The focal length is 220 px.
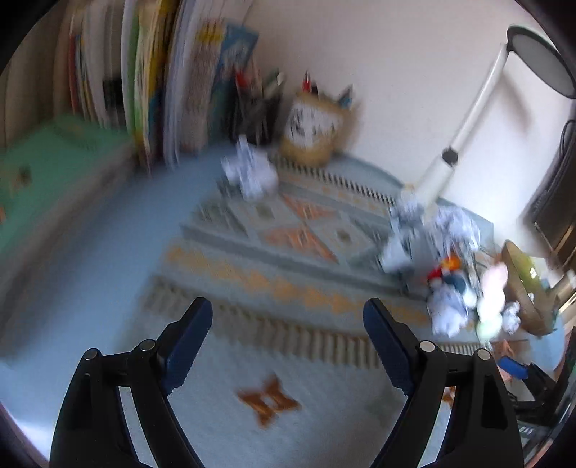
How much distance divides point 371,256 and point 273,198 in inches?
5.65

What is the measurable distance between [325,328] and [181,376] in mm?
137

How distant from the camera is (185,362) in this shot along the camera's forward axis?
2.77 inches

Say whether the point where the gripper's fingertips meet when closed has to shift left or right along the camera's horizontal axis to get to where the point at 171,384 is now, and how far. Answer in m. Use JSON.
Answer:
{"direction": "left", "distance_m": 0.039}

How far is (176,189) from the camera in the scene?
24.6 centimetres

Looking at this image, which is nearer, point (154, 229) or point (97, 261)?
point (97, 261)

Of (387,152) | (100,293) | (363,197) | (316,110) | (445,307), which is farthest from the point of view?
(387,152)

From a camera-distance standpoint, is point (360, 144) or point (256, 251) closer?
point (256, 251)

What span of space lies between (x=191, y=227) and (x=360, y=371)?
0.688 ft

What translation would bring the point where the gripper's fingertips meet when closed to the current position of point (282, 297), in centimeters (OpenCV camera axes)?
(-0.2, 1.4, 5.9)

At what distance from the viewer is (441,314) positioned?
0.18 meters

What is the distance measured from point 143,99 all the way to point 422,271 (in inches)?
14.35

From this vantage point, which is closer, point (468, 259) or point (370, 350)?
point (370, 350)

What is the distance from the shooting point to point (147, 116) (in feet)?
0.62

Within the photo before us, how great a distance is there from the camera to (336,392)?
0.460ft

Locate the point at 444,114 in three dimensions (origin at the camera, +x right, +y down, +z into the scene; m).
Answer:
(0.324, -0.258, 0.309)

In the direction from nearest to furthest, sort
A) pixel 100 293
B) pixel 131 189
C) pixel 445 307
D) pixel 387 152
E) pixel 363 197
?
1. pixel 100 293
2. pixel 445 307
3. pixel 131 189
4. pixel 363 197
5. pixel 387 152

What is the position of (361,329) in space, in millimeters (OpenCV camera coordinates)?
(70, 82, 185)

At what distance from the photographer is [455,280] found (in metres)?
0.22

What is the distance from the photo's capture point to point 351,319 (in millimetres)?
191

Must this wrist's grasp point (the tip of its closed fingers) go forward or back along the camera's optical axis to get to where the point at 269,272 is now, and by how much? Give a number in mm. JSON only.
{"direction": "forward", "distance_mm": 73}

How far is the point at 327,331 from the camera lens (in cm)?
17.7

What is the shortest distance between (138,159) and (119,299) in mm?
187

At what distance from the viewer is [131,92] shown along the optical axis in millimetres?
176

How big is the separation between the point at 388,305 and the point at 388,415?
11.7cm

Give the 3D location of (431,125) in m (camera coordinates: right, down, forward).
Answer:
(0.298, -0.236, 0.335)

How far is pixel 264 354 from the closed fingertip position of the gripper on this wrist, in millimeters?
56
